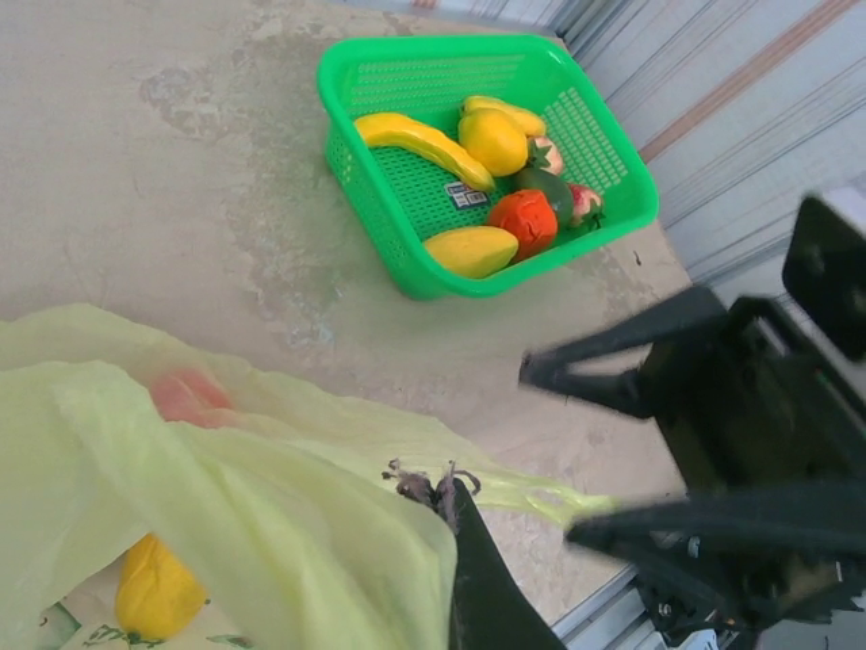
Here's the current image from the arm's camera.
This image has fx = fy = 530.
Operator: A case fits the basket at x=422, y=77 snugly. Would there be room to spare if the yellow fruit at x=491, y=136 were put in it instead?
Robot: Yes.
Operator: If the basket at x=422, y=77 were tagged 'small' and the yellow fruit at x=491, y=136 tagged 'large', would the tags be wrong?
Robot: Yes.
